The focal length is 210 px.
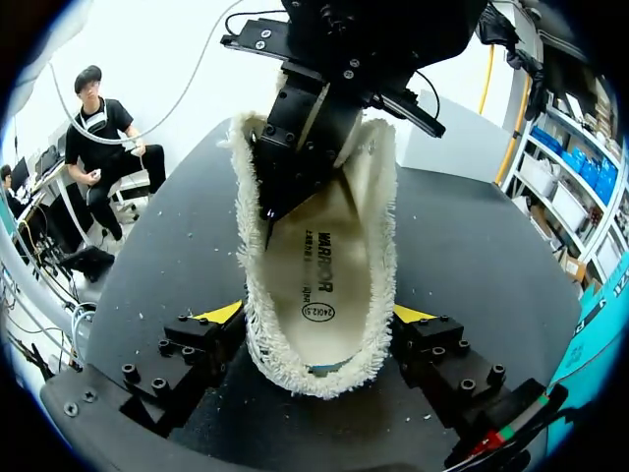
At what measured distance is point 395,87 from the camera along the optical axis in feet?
0.274

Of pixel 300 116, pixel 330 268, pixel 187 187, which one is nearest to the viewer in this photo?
pixel 300 116

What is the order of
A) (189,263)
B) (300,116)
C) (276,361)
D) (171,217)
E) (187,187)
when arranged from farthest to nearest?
(187,187) > (171,217) > (189,263) > (300,116) > (276,361)

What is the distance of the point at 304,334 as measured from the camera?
0.092m

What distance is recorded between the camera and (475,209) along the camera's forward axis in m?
0.249

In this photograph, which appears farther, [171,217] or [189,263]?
[171,217]

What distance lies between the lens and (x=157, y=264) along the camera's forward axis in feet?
0.453

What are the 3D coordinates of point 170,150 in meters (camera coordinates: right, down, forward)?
(-1.236, -0.702, 1.346)

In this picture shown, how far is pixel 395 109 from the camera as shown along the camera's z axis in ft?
0.314

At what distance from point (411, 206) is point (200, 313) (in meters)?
0.238

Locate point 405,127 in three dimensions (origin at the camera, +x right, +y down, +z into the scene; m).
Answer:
(0.148, -0.176, 0.290)

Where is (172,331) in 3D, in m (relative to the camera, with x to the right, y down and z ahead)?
(-0.059, 0.040, 0.063)

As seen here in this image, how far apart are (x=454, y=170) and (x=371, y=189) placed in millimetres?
345

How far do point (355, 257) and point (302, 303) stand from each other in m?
0.042

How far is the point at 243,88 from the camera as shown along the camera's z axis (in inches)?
44.60

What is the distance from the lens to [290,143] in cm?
10.3

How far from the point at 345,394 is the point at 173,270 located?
0.151m

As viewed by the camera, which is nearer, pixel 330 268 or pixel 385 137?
pixel 385 137

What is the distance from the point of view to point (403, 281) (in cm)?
15.1

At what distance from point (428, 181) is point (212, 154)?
14.11 inches

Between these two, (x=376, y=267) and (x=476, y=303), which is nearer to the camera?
(x=376, y=267)

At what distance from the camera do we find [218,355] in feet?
0.231
